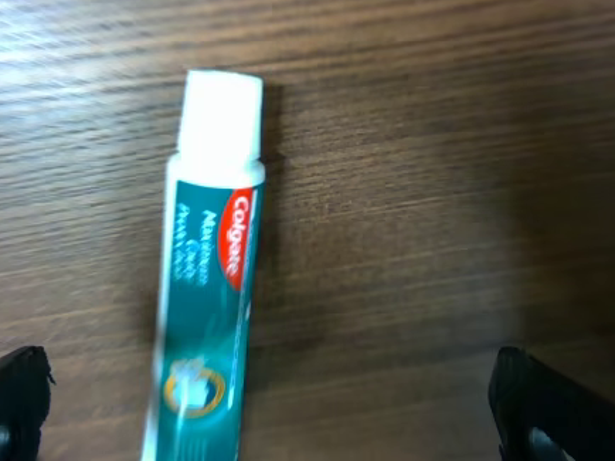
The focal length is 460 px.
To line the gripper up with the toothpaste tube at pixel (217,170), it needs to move 0.01 m to the left.
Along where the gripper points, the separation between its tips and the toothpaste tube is 0.02 m.
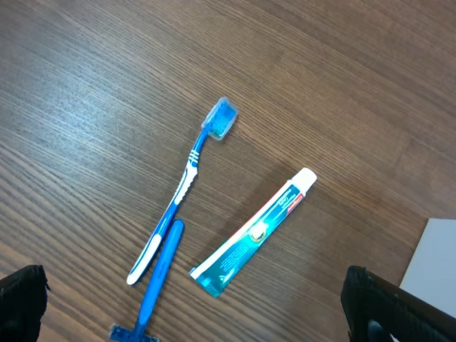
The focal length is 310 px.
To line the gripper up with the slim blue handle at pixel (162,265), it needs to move 0.03 m to the left.
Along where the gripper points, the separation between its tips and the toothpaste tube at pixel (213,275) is 0.13 m.
